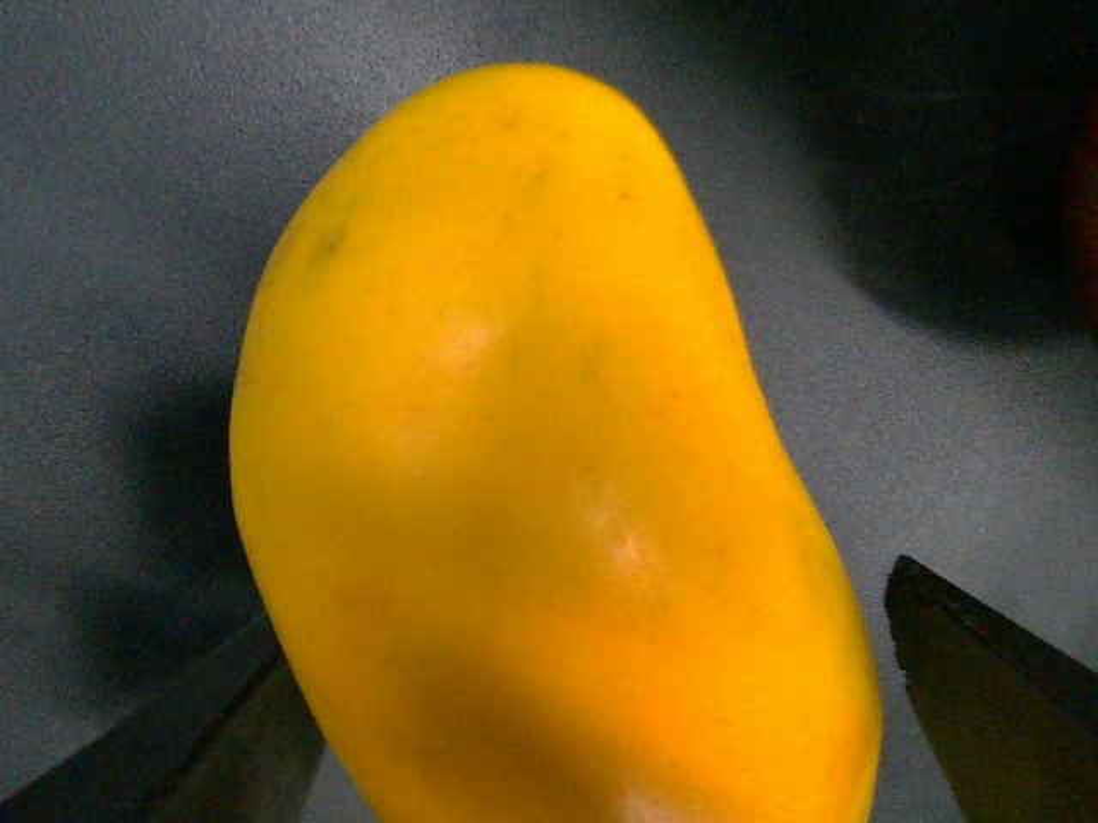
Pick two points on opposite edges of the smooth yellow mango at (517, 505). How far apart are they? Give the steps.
True size: about 5.5 cm
Opposite edges: (266, 607), (766, 406)
Size in pixels = sqrt((766 - 266)^2 + (607 - 406)^2) = 539 px
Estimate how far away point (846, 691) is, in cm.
6.8
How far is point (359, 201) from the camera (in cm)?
6.4
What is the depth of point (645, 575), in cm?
6.0
